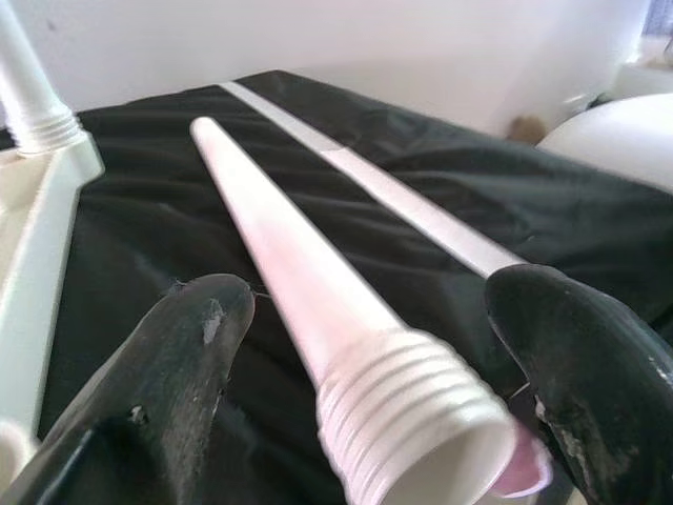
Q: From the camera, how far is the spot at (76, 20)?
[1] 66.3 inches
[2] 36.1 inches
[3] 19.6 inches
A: 3
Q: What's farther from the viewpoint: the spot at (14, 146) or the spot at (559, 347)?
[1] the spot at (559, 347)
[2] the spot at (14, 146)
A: 2
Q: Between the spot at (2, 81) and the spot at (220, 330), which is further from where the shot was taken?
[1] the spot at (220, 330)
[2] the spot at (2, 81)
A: 2
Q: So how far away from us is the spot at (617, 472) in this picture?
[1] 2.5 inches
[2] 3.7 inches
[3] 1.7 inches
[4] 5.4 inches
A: 1
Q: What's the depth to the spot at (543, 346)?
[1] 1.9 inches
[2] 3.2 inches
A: 2
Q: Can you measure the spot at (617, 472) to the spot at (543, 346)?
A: 0.9 inches
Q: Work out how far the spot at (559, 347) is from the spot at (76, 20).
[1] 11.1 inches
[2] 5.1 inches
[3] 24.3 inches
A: 3
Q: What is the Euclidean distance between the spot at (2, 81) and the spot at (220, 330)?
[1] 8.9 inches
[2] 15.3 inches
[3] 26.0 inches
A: 2
